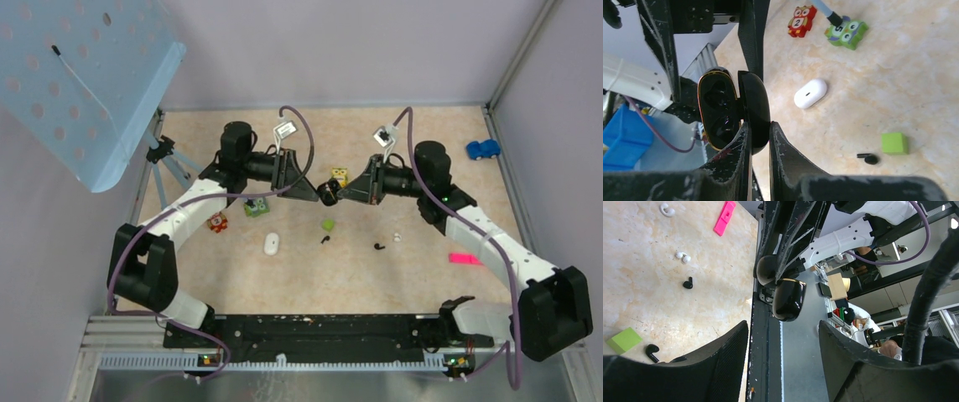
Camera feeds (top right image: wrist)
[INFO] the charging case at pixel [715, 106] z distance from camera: 14 cm.
